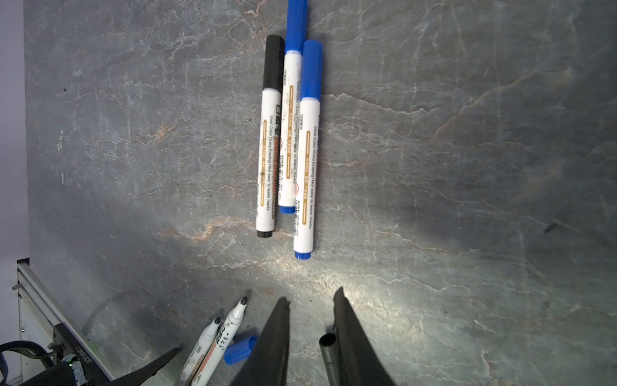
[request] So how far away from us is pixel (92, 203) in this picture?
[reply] Close to 12.2 inches.
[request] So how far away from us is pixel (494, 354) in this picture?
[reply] Close to 4.7 inches.
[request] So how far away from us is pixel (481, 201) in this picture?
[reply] Close to 4.6 inches.
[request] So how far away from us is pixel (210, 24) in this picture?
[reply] Close to 7.5 inches.
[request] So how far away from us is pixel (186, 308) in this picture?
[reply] Close to 9.1 inches.
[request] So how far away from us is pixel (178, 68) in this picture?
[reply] Close to 8.4 inches.
